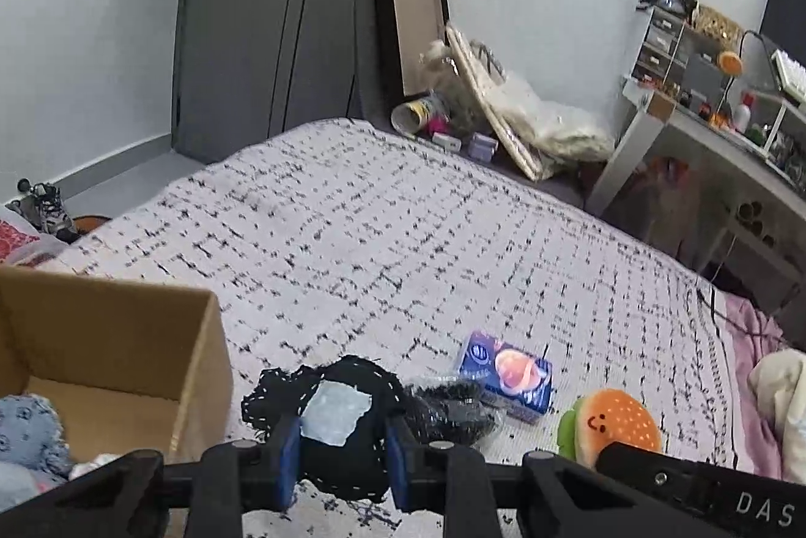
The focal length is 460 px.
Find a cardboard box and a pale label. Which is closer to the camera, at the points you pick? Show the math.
Cardboard box: pixel (117, 337), depth ≈ 24.0 cm
Pale label: pixel (340, 423), depth ≈ 14.8 cm
Comparison: 14.8 < 24.0
Answer: pale label
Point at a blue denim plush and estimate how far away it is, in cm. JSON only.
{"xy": [16, 438], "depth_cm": 20.3}
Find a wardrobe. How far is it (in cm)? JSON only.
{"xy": [276, 31], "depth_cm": 117.5}
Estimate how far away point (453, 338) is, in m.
0.359
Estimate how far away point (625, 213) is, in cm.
84.9
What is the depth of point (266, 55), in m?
1.233
